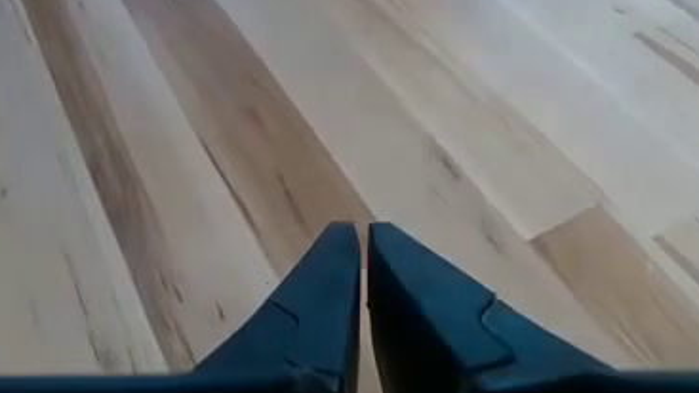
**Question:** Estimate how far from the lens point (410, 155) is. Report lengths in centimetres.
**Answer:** 25.2

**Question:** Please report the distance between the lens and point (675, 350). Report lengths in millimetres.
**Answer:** 214

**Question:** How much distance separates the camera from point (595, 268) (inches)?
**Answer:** 9.0

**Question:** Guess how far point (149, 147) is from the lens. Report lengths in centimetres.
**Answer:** 24.1

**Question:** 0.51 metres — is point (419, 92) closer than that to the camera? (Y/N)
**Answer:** Y.

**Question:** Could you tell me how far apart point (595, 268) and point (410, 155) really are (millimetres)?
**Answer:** 79

